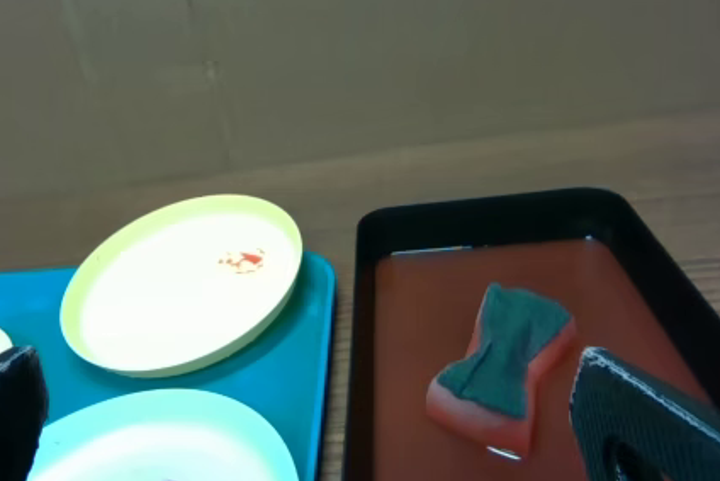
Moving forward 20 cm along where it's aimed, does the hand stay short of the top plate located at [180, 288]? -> Yes
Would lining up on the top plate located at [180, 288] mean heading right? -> No
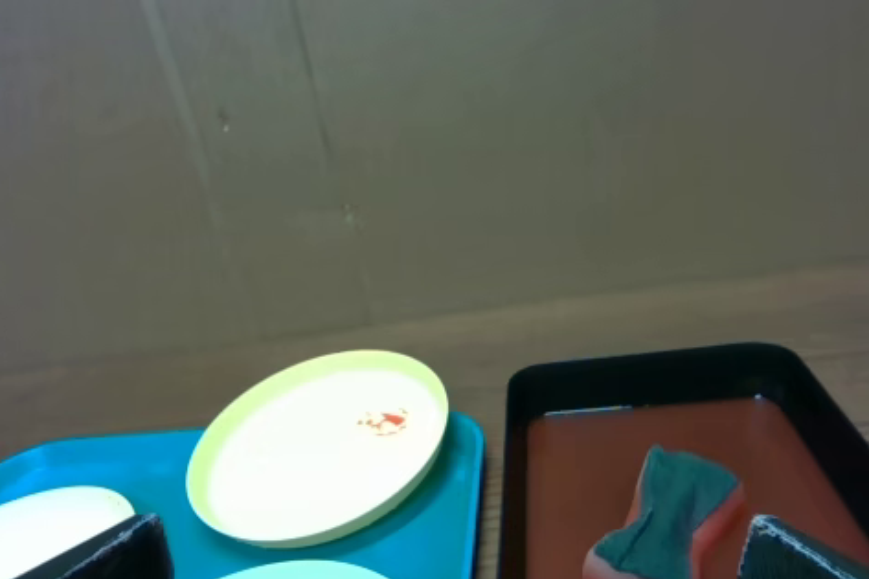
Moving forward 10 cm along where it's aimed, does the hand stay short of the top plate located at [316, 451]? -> Yes
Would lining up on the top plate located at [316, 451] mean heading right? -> No
